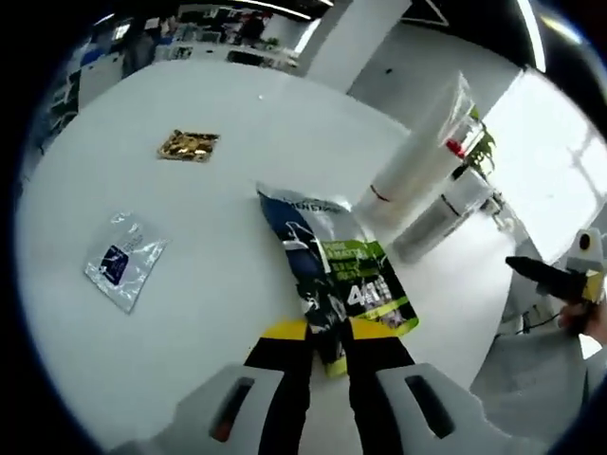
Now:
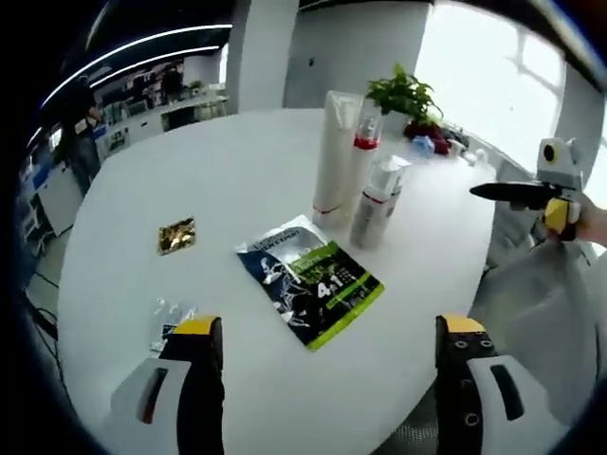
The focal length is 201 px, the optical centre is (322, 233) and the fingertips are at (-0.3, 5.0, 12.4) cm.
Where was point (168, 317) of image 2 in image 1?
[124, 237]
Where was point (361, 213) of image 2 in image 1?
[428, 218]
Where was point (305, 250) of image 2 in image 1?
[343, 235]
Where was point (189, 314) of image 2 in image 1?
[153, 245]
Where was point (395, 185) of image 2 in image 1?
[475, 204]
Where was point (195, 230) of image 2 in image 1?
[214, 149]
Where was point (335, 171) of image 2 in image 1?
[419, 157]
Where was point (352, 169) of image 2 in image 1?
[429, 168]
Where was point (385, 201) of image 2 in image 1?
[460, 216]
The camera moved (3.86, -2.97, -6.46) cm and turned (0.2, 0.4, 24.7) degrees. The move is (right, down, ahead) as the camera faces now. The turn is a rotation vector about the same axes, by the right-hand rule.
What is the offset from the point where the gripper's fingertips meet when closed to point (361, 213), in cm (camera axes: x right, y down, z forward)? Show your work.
In image 1: (428, 218)
Lens distortion: too large to triangulate
Depth by eye ~ 23.9 cm
Right of the camera = (x - centre x) * depth / focal length = (361 - 322) * 23.9 / 201 = 4.6 cm
Down from the camera = (y - centre y) * depth / focal length = (213 - 233) * 23.9 / 201 = -2.4 cm
From the fingertips = (right, down, depth) - fingertips = (4.6, -2.4, 23.9) - (-0.3, 5.0, 12.4) = (4.9, -7.4, 11.5) cm
Between the fingers? no
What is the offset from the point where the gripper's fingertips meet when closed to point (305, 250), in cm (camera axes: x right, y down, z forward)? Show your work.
In image 1: (343, 235)
Lens distortion: small
With the camera's turn undone = (343, 235) rotated by (-0.2, -0.4, -24.7) degrees = (341, 227)
Shift in x = 341 - 305 = 36 px
Pixels from centre = 341 - 322 = 19 px
Depth = (focal length * move right - pixels from centre * move ahead) / shift = (201 * 3.86 - 19 * (-6.46)) / 36 = (775.86 - (-122.74)) / 36 = 898.6 / 36 = 25.0 cm
Right of the camera = (x - centre x) * depth / focal length = (305 - 322) * 25.0 / 201 = -2.1 cm
Down from the camera = (y - centre y) * depth / focal length = (250 - 233) * 25.0 / 201 = 2.1 cm
From the fingertips = (right, down, depth) - fingertips = (-2.1, 2.1, 25.0) - (-0.3, 5.0, 12.4) = (-1.8, -2.9, 12.6) cm
Between the fingers? no
